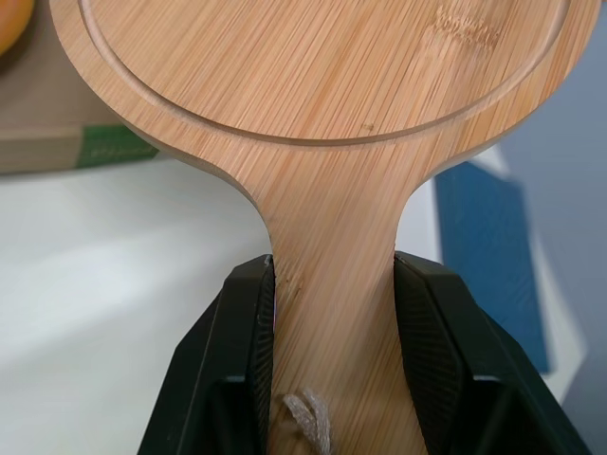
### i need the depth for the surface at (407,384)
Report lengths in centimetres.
around 8.4 centimetres

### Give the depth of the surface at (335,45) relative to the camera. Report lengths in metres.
around 0.116 metres

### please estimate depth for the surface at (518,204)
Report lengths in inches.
around 18.4 inches

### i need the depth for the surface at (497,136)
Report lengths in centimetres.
around 10.9 centimetres

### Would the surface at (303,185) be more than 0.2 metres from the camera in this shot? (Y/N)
N

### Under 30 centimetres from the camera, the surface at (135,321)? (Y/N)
Y

